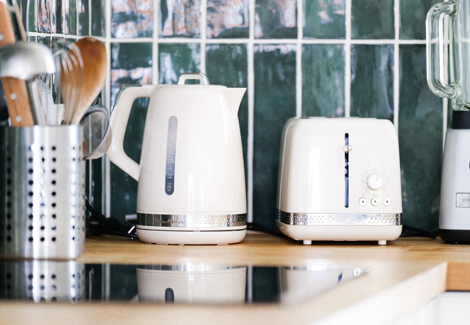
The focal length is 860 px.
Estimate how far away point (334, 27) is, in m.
1.436
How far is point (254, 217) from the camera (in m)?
1.442
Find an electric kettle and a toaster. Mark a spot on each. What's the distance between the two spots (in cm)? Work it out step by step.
Electric kettle: at (185, 162), depth ~ 123.9 cm
Toaster: at (339, 180), depth ~ 126.3 cm
Difference in the image plane ~ 22.8 cm
Depth difference = 126.3 - 123.9 = 2.4 cm
Straight-line distance = sqrt(difference in the image plane**2 + depth difference**2) = sqrt(22.8**2 + 2.4**2) = 22.9 cm
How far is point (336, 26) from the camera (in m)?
1.436
